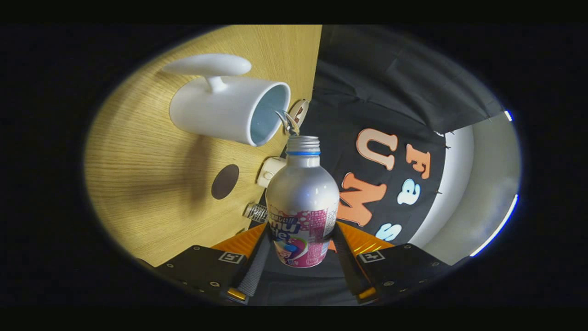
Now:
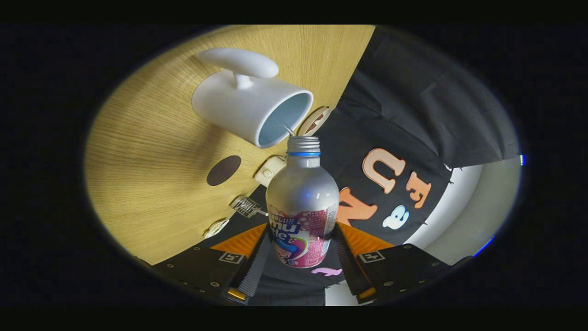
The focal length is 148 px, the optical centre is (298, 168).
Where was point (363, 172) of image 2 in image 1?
[360, 154]
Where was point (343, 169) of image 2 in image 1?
[340, 155]
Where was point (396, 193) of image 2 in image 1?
[399, 168]
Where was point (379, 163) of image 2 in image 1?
[372, 143]
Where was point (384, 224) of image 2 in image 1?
[399, 201]
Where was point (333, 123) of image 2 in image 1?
[314, 114]
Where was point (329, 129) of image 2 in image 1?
[313, 121]
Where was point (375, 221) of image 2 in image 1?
[389, 199]
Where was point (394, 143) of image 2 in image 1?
[379, 120]
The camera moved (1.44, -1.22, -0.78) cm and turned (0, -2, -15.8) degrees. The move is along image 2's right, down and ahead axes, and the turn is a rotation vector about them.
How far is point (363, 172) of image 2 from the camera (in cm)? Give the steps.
Match in image 1: (360, 154)
Lens distortion: small
Without the rotation = (360, 154) rotated by (0, 2, 15.8) degrees = (368, 172)
Disparity in x = 368 − 363 = 5 px, too small to triangulate
Depth by eye ≈ 70.9 cm
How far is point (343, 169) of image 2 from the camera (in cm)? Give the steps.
Match in image 1: (340, 155)
Lens distortion: small
Without the rotation = (340, 155) rotated by (0, 2, 15.8) degrees = (348, 168)
Disparity in x = 348 − 343 = 5 px, too small to triangulate
Depth by eye ≈ 72.0 cm
